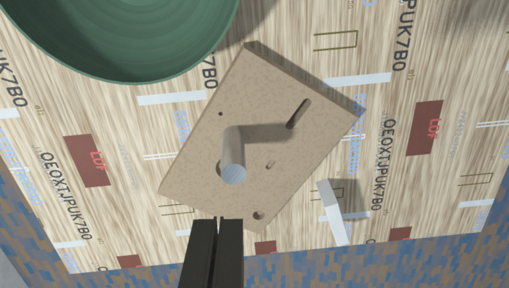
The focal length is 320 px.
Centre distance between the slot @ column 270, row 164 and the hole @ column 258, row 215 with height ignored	71 millimeters
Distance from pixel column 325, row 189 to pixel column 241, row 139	122 millimeters
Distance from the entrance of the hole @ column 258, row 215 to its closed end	7 millimeters
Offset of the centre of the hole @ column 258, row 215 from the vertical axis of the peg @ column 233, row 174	109 millimeters
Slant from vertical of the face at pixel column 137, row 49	50°
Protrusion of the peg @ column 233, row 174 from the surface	64 millimeters
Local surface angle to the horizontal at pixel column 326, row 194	90°
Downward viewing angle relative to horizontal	59°
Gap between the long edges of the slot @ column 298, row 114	9 millimeters
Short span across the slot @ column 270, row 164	6 millimeters
